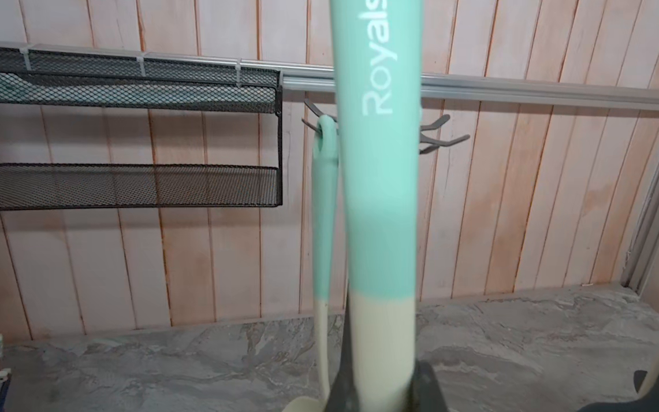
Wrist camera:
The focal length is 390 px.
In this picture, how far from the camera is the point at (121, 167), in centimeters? about 51.6 centimeters
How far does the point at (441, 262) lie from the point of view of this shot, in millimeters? about 694 millimeters
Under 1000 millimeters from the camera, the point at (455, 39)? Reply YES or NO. YES
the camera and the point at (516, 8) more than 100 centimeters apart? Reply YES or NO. NO
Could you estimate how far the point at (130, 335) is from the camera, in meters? about 0.644 meters
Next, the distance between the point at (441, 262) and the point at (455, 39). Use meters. about 0.364 meters
